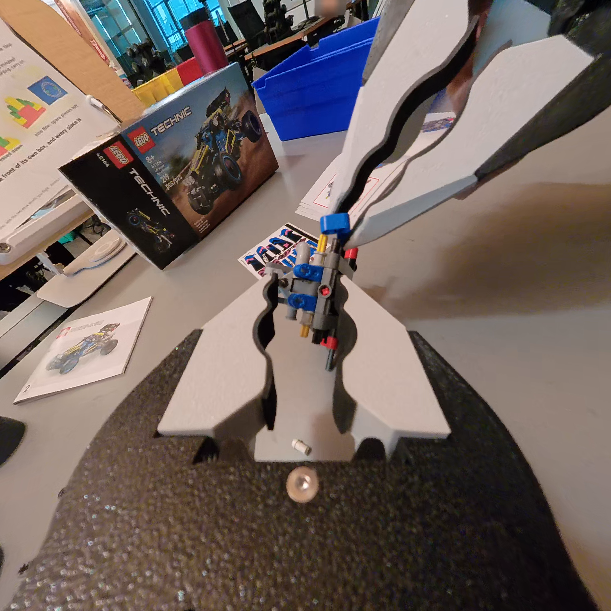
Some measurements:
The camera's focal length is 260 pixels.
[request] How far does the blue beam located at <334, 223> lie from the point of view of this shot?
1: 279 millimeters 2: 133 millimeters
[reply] 2
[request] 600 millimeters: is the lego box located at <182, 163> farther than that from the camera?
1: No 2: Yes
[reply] 1
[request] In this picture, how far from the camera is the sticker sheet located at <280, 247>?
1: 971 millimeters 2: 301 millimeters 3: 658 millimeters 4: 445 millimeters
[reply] 2
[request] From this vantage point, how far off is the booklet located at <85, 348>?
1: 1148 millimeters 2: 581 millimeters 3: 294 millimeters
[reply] 3
